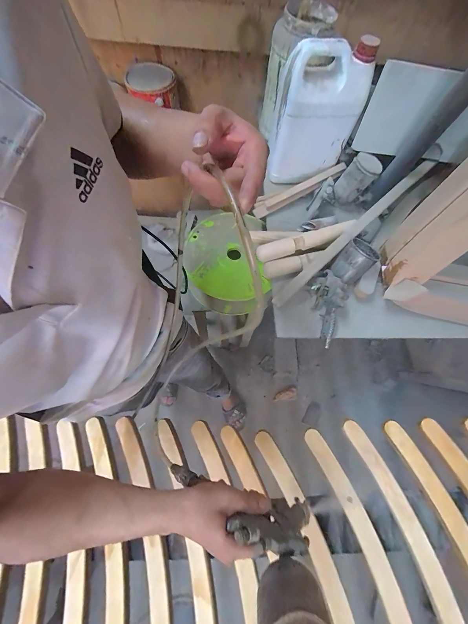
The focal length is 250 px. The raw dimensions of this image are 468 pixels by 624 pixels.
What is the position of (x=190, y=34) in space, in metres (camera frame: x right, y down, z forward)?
(-0.136, -0.861, 0.761)

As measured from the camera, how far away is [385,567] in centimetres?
47.3

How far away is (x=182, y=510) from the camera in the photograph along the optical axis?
1.007 ft

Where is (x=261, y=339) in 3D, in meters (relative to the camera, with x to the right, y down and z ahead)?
(0.153, 0.153, 1.372)

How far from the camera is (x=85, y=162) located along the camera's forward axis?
0.621 feet

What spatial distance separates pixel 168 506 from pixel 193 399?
3.170 ft

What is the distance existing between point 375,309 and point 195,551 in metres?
0.689

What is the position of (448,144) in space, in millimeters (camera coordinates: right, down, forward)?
(559, -438, 640)

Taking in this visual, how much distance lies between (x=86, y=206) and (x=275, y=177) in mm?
720

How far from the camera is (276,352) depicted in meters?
1.355

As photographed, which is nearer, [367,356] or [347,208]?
[347,208]

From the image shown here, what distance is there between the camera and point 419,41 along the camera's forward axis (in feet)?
2.400

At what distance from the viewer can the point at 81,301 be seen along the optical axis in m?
0.225

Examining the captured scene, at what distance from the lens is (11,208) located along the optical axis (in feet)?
0.444

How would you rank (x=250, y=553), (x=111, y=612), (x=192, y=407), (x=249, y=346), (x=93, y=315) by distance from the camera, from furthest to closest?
(x=249, y=346) > (x=192, y=407) > (x=111, y=612) > (x=250, y=553) > (x=93, y=315)

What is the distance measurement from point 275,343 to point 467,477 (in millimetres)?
901

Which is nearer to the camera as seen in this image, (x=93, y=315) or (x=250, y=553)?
(x=93, y=315)

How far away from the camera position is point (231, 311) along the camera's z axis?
82.6cm

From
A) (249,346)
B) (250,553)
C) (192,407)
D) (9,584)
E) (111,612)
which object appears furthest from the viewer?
(249,346)

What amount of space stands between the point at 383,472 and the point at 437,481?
0.373 ft

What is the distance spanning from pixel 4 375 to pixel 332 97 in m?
0.804

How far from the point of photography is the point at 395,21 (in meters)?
0.707

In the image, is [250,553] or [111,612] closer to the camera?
[250,553]
